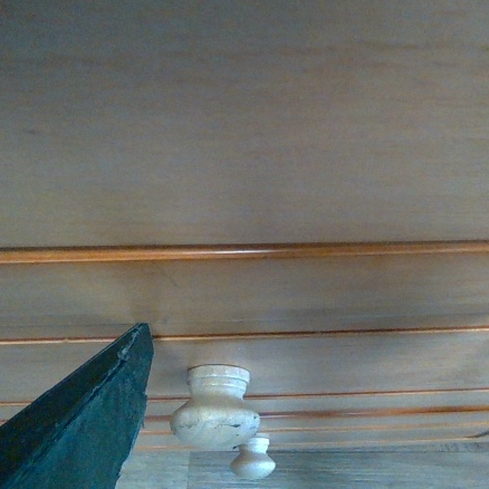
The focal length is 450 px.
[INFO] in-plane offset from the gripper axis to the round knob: Left 2.7 cm and down 2.7 cm.
